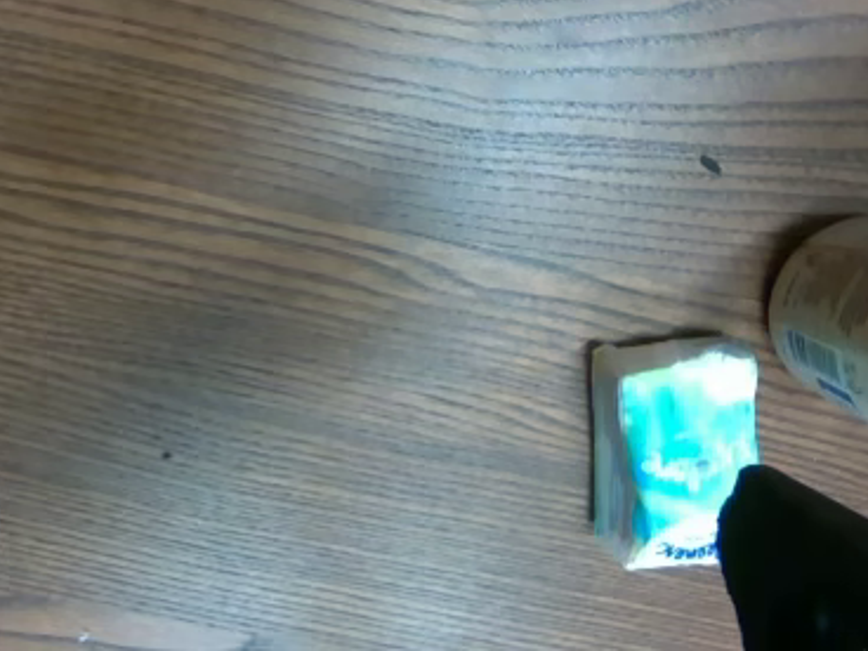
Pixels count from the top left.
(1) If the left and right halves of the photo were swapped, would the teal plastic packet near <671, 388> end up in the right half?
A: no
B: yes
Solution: A
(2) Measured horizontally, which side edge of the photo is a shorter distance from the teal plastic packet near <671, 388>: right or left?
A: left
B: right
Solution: B
